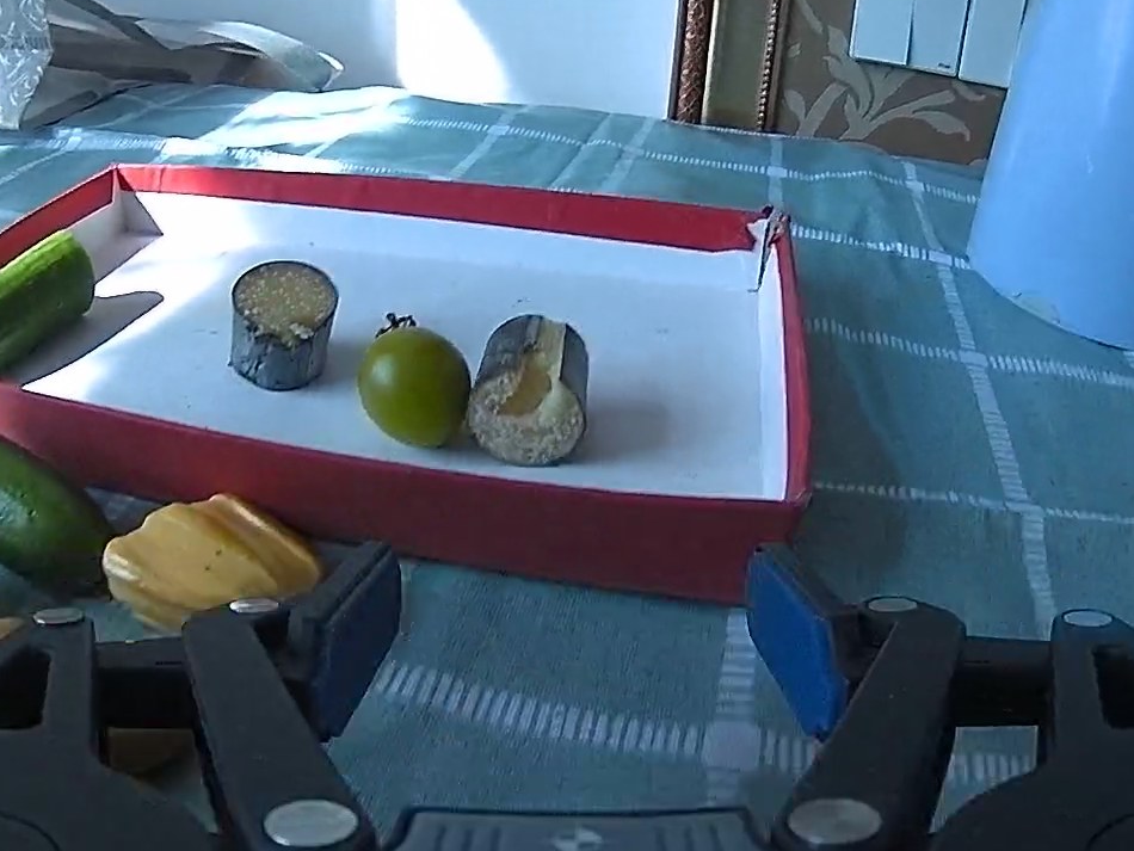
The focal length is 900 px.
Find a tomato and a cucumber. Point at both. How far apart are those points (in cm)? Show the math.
Tomato: pixel (413, 378), depth ≈ 25.5 cm
Cucumber: pixel (16, 309), depth ≈ 28.6 cm
Offset across the image ≈ 16.3 cm
Depth offset = 28.6 − 25.5 = 3.1 cm
Total distance = √(offset across the image² + depth offset²) = √(16.3² + 3.1²) = 16.6 cm
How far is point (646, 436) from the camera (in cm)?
28.2
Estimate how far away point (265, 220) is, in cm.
39.1
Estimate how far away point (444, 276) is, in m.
0.366
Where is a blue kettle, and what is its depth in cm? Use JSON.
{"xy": [1122, 217], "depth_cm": 35.4}
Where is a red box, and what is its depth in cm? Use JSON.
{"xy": [566, 524], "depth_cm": 21.1}
